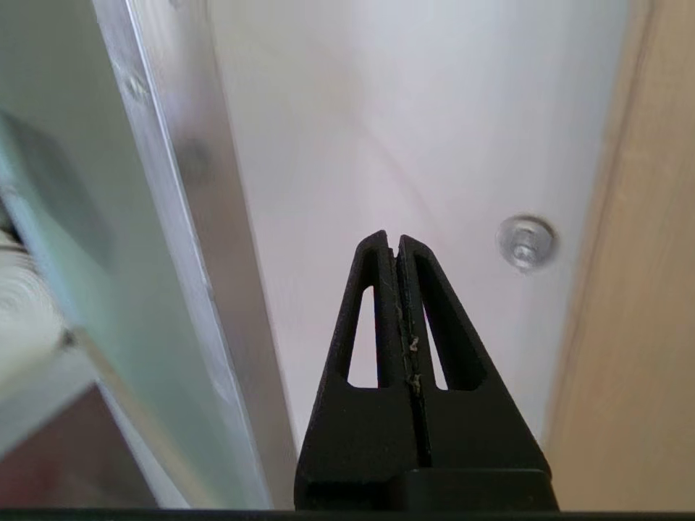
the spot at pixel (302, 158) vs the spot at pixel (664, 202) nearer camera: the spot at pixel (664, 202)
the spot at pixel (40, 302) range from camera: 687 millimeters
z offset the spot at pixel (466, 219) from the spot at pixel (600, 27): 117 millimeters
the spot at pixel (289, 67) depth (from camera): 451 millimeters
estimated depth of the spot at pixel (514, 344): 481 millimeters
